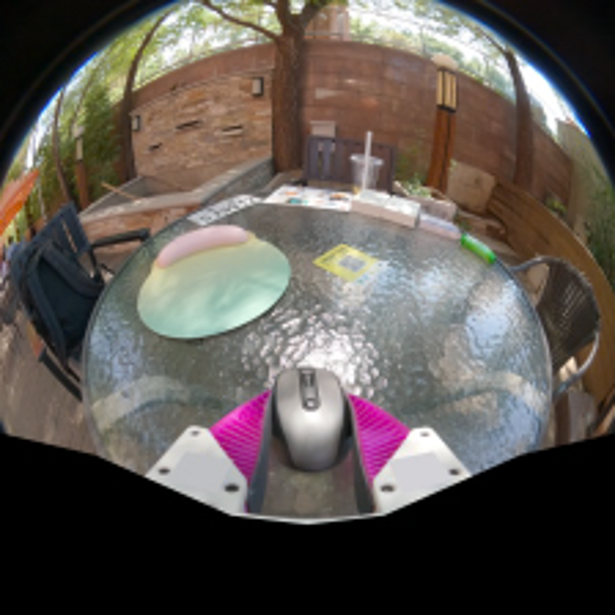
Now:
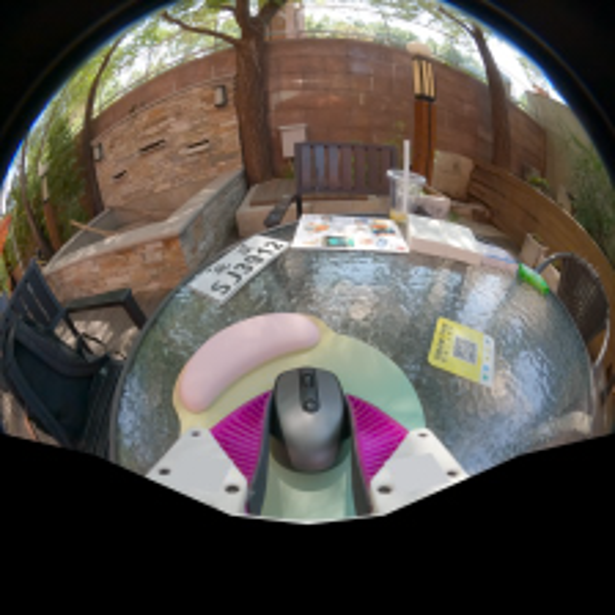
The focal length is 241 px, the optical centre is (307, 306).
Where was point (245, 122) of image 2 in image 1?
[278, 113]
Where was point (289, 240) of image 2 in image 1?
[263, 198]
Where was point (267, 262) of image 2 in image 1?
[241, 208]
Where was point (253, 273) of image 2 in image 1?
[230, 212]
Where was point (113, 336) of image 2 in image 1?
hidden
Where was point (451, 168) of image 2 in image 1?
[473, 183]
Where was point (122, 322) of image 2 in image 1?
hidden
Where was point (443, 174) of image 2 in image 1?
[464, 187]
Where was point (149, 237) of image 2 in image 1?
[174, 203]
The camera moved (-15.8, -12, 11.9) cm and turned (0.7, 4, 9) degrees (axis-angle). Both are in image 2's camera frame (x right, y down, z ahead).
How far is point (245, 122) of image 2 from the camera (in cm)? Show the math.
Match in image 1: (278, 113)
Lens distortion: too large to triangulate
Estimated depth ≈ 211.9 cm
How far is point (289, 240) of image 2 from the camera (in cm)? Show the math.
Match in image 1: (263, 198)
Lens distortion: too large to triangulate
Estimated depth ≈ 43.9 cm
